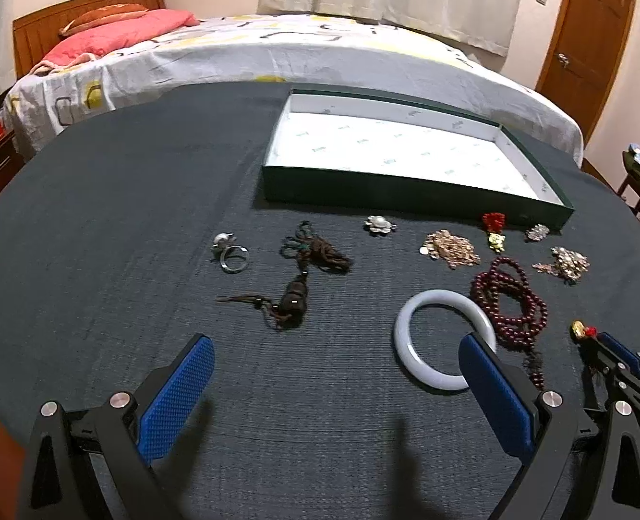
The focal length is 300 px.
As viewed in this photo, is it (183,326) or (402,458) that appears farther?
(183,326)

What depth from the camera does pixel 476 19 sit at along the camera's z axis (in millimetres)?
1224

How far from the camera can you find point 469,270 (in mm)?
212

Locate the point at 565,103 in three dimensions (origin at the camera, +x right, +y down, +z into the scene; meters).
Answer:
(1.958, -1.265, 1.510)

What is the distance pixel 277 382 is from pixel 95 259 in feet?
0.58

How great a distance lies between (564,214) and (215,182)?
36.6 cm

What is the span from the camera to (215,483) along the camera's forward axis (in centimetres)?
10.9

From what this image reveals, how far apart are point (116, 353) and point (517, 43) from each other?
2472 millimetres

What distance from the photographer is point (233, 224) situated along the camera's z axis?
0.23m

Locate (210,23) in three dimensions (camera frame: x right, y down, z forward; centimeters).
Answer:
(-63.6, -130.1, 117.2)

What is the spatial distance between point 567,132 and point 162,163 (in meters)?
0.89

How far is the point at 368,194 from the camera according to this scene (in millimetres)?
236

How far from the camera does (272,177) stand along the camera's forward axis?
0.736 ft

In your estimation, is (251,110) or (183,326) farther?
(251,110)

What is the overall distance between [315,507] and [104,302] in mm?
184

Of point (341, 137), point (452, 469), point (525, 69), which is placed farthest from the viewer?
point (525, 69)

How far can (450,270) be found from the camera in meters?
0.21

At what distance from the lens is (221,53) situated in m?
0.54

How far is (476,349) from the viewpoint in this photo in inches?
3.69

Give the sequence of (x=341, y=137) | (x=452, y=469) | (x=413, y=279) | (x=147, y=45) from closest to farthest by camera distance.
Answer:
(x=452, y=469)
(x=413, y=279)
(x=341, y=137)
(x=147, y=45)

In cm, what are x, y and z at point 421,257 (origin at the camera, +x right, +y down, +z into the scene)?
(7.7, -0.2, 21.7)

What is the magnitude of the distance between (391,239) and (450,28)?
1958 millimetres
